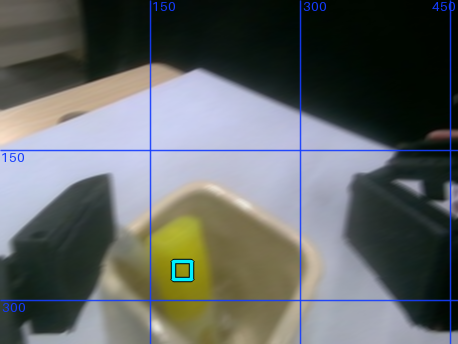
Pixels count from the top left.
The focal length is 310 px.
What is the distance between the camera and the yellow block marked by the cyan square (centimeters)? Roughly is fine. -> about 12 cm
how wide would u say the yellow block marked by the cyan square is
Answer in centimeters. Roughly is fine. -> about 2 cm
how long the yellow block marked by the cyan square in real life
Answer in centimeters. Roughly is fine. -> about 4 cm
